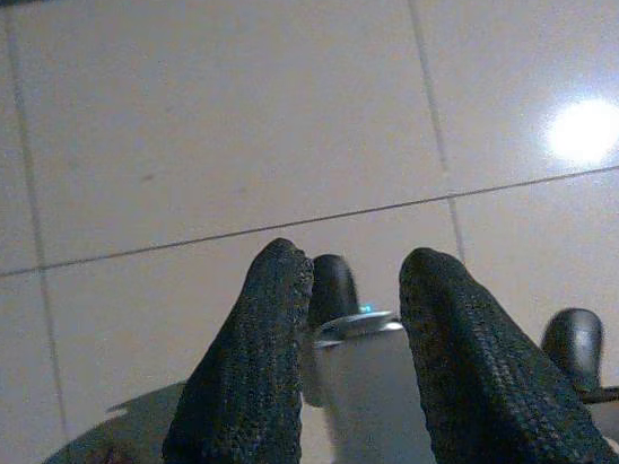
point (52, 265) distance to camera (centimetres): 60.3
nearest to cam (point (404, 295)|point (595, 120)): point (404, 295)
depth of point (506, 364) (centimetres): 6.4
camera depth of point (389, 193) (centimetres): 60.0
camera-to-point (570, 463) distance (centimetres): 5.4
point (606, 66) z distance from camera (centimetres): 60.8
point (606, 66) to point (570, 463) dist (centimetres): 71.3
